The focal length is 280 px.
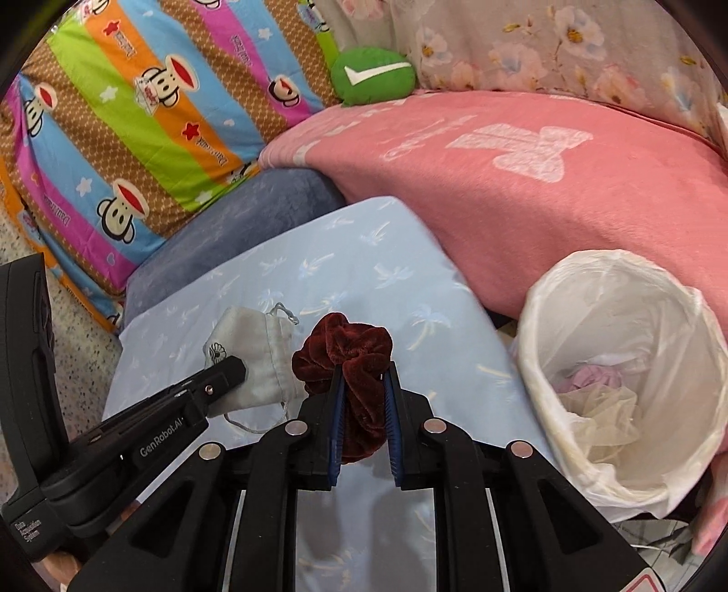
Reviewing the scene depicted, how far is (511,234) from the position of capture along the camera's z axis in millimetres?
337

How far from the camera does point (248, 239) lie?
659 mm

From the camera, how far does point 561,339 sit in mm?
296

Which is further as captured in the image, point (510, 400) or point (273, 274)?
point (273, 274)

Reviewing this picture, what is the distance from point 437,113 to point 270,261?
0.57 metres

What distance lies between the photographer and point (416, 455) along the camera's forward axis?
0.07 meters

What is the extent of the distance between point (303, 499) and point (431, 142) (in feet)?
1.82

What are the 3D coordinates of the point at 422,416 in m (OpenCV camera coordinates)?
(0.018, 0.035, 0.084)

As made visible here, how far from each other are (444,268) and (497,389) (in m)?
0.15

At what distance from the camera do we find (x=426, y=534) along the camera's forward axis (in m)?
0.14

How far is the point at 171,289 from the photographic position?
0.57 meters

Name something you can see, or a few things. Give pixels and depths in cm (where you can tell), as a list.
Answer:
- dark red velvet scrunchie [346,351]: 12.3 cm
- green plush [373,73]: 85.5 cm
- white bag [537,328]: 20.0 cm
- pink blanket [523,191]: 29.2 cm
- striped monkey-print quilt [150,114]

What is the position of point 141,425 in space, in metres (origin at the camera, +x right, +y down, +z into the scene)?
(-0.071, 0.038, 0.062)

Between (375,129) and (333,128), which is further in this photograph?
(333,128)

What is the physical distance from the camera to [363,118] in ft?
2.44

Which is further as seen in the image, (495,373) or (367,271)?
(367,271)

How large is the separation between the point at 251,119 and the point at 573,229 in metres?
1.04

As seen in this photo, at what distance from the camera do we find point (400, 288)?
0.988 ft
